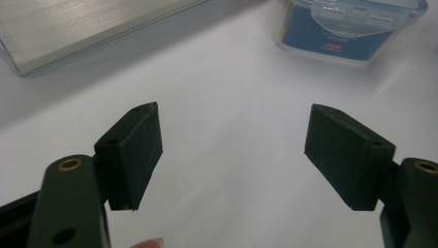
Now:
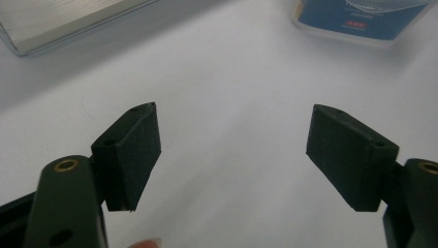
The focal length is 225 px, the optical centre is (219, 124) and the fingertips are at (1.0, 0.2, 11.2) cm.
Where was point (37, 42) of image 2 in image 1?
[38, 63]
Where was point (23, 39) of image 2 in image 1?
[25, 61]
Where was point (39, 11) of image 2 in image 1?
[41, 35]
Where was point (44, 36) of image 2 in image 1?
[45, 58]
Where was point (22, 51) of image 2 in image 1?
[23, 71]
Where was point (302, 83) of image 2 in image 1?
[286, 97]
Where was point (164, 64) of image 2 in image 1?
[158, 81]
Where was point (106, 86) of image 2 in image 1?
[103, 103]
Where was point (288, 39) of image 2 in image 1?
[273, 59]
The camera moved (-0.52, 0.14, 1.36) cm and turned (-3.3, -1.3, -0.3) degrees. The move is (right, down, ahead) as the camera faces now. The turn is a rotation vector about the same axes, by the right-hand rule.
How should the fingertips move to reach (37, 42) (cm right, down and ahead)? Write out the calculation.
In image 1: (38, 63)
Lens distortion: small
With the camera's turn undone = (38, 63) rotated by (3.3, 1.3, 0.3) degrees = (44, 49)
Disparity in x = 44 - 37 = 7 px, too small to triangulate
Depth ≈ 18.8 cm
Right of the camera = (x - centre x) × depth / focal length = (37 - 219) × 18.8 / 225 = -15.2 cm
Down from the camera = (y - centre y) × depth / focal length = (42 - 124) × 18.8 / 225 = -6.9 cm
Offset = (right, down, depth) - fingertips = (-15.2, -6.9, 18.8) - (1.0, 0.2, 11.2) = (-16.2, -7.1, 7.6) cm
Is that point where the fingertips would close? no
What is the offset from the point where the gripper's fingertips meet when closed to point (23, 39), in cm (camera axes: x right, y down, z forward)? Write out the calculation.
In image 1: (25, 61)
Lens distortion: small
With the camera's turn undone = (25, 61) rotated by (3.3, 1.3, 0.3) degrees = (31, 47)
Disparity in x = 31 - 23 = 8 px, too small to triangulate
Depth ≈ 18.1 cm
Right of the camera = (x - centre x) × depth / focal length = (23 - 219) × 18.1 / 225 = -15.8 cm
Down from the camera = (y - centre y) × depth / focal length = (39 - 124) × 18.1 / 225 = -6.8 cm
Offset = (right, down, depth) - fingertips = (-15.8, -6.8, 18.1) - (1.0, 0.2, 11.2) = (-16.8, -7.0, 6.9) cm
Is that point where the fingertips would close? no
